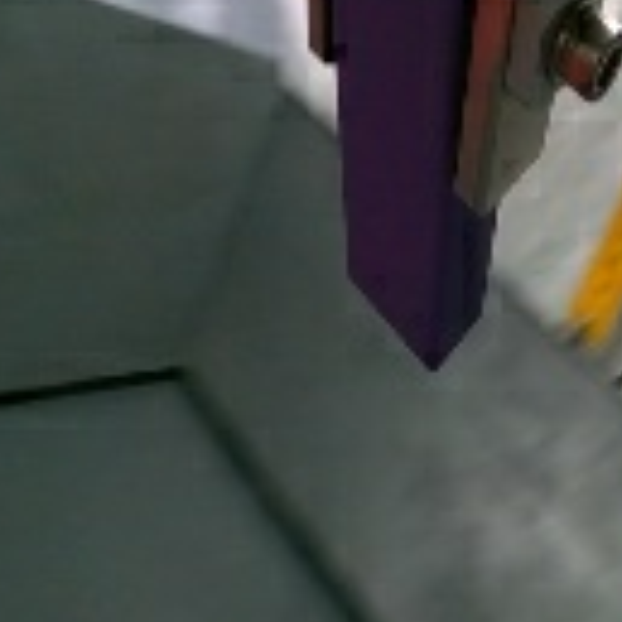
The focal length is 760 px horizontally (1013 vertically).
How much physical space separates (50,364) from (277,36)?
1.347 feet

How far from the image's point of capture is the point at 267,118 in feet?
2.186

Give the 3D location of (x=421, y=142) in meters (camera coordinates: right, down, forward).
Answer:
(0.021, -0.023, 0.138)

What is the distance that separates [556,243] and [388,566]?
265 millimetres

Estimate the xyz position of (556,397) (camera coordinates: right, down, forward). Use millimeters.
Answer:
(169, 45, 510)

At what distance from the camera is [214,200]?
24.08 inches

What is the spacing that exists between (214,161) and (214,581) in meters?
0.266

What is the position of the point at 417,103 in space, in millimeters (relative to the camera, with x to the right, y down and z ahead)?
(19, -28, 132)

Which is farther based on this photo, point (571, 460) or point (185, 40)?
point (185, 40)

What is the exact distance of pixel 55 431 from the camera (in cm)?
48.0

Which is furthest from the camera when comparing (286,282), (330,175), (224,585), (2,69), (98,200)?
(330,175)

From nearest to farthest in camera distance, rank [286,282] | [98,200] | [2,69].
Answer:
[2,69]
[98,200]
[286,282]

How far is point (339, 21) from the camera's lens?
140 mm

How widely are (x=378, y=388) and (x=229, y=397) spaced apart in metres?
0.108

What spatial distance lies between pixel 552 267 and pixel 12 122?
419 millimetres

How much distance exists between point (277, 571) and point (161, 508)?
0.251ft

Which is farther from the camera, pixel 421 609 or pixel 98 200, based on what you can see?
pixel 98 200

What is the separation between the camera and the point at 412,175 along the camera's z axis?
14.6cm

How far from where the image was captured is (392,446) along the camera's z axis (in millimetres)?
514

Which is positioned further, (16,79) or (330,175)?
(330,175)

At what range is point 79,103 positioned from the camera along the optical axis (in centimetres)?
52.6

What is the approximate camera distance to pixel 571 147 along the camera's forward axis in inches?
23.68

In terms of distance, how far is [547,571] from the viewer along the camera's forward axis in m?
0.462
